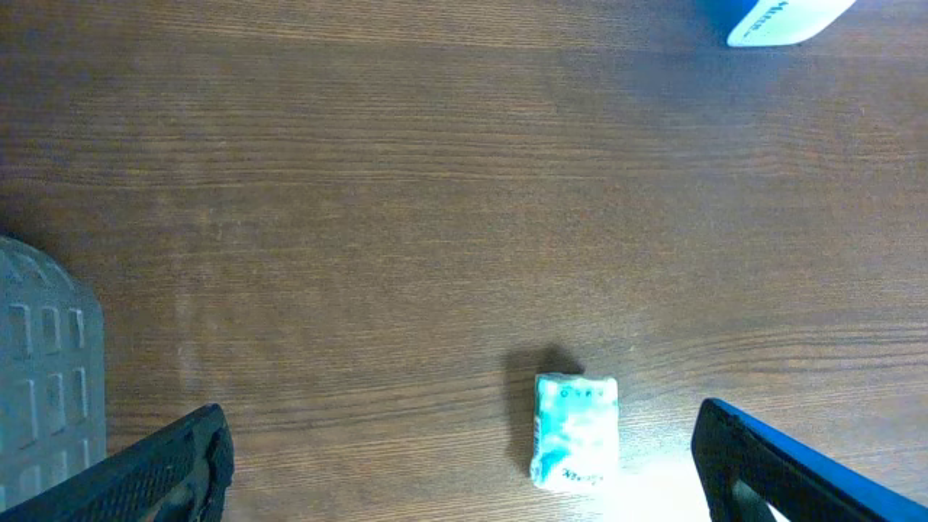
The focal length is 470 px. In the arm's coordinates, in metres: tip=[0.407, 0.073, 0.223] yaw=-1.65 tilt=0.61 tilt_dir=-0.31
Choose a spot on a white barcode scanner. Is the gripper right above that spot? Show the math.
White barcode scanner: pixel (780, 22)
Going straight down, the gripper lands at: (409, 354)
Gap right in the picture ≈ 0.287 m
Gap up in the picture ≈ 0.264 m
Picture right, in the arm's axes = (cos(yaw), sin(yaw)) = (cos(-1.65), sin(-1.65)) = (-0.079, -0.997)
Picture up, in the arm's axes = (-sin(yaw), cos(yaw)) = (0.997, -0.079)
Move = gap right · picture right + gap up · picture up = 0.287 · (-0.079, -0.997) + 0.264 · (0.997, -0.079) = (0.241, -0.307) m
Goal = tip + move = (0.407, 0.073) + (0.241, -0.307) = (0.648, -0.234) m
Distance to move = √(0.241² + (-0.307)²) = 0.390 m
Lined up (within 0.02 m)? 0.390 ≥ 0.02, so no
